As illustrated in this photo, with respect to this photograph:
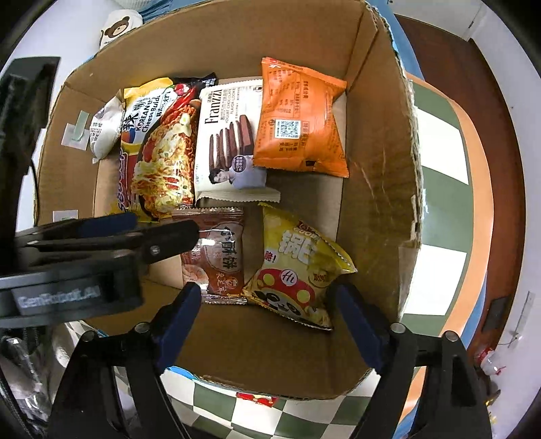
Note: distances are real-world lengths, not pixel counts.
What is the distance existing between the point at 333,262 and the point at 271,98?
0.131 meters

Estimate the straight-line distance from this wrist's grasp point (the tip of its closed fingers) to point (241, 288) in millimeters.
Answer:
69

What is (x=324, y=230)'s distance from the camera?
182 millimetres

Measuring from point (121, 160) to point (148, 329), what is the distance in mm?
179

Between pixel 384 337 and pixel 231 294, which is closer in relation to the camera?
pixel 384 337

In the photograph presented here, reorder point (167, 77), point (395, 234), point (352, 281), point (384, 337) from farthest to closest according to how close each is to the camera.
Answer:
point (167, 77) → point (352, 281) → point (395, 234) → point (384, 337)

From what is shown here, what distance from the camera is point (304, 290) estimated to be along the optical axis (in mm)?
144

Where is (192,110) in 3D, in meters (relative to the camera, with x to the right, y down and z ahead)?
(-0.072, -0.112, 0.169)

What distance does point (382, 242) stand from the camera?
0.101 meters

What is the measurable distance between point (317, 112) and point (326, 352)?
0.569ft

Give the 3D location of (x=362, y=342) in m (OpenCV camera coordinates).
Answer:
(0.042, 0.051, 0.077)

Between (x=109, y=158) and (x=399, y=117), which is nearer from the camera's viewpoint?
(x=399, y=117)

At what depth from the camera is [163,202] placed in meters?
0.177

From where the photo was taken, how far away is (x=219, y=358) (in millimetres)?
115

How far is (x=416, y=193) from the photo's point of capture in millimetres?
71

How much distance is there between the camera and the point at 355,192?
0.145 meters

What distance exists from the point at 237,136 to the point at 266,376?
175 mm

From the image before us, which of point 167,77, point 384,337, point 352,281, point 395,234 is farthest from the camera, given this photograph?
point 167,77

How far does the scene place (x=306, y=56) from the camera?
0.143 m

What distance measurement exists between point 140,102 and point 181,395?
18.90 inches

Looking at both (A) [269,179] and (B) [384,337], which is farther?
(A) [269,179]

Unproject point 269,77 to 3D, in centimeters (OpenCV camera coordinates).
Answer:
(0.1, -12.3, 13.9)

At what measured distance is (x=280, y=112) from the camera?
13.8 cm

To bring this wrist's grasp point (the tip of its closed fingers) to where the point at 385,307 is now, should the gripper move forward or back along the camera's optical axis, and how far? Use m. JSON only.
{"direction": "back", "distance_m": 0.041}

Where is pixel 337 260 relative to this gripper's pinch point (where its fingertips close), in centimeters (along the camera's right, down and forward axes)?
(4.6, -1.4, 0.7)

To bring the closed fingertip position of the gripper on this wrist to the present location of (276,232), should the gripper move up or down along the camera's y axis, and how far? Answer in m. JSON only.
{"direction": "up", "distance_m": 0.033}

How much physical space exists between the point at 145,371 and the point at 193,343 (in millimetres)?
83
